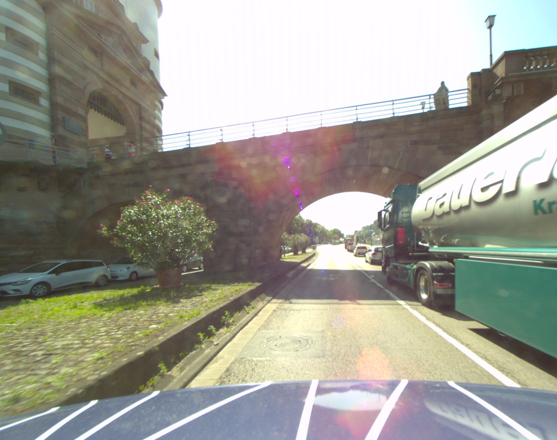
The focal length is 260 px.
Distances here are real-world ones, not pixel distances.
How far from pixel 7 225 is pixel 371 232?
1484 inches

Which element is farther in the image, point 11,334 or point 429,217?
point 429,217

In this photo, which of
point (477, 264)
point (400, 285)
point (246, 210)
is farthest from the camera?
point (246, 210)

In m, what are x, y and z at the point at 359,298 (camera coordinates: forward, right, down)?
(7.96, 2.60, 2.49)

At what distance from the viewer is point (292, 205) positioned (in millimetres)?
16645

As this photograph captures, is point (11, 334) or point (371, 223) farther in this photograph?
point (371, 223)

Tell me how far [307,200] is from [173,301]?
1303 centimetres

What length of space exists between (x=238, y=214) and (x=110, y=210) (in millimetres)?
7882

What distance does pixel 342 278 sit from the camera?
12826 millimetres

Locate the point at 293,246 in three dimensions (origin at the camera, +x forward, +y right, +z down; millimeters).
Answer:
(33534, 2128, 3456)

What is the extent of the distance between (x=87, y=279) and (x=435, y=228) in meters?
15.0

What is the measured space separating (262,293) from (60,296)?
997 centimetres

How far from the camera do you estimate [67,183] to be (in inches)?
645

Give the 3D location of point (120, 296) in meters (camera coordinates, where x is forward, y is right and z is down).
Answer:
(8.52, -4.66, 2.33)

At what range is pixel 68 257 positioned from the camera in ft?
54.7

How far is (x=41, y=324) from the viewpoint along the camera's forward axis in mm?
5517

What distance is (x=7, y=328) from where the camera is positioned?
552cm

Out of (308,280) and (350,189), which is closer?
(308,280)

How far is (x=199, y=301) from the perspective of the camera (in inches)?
259

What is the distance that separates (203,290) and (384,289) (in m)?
6.48

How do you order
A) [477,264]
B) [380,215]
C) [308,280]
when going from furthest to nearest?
[308,280]
[380,215]
[477,264]

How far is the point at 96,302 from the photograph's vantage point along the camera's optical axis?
7.55 metres

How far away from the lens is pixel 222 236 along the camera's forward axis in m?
13.5
